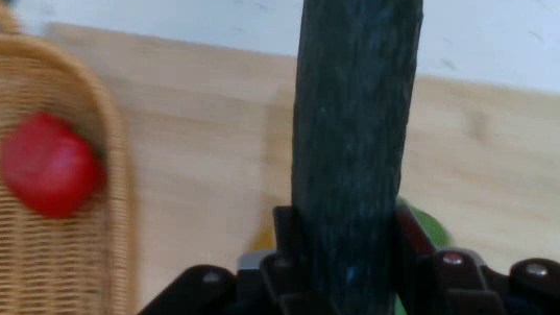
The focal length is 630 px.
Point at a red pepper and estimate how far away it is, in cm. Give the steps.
Position in the image: (49, 166)
Endpoints: (14, 129), (85, 205)
Size in the image = sqrt((85 - 14)**2 + (205 - 129)**2) = 104 px
Actual size ~ 7.5 cm
Distance = focal length * actual size / size in the image = 630 * 7.5 / 104 = 45.4 cm
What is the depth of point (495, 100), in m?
0.45
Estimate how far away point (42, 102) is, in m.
0.51
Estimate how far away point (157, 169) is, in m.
0.48
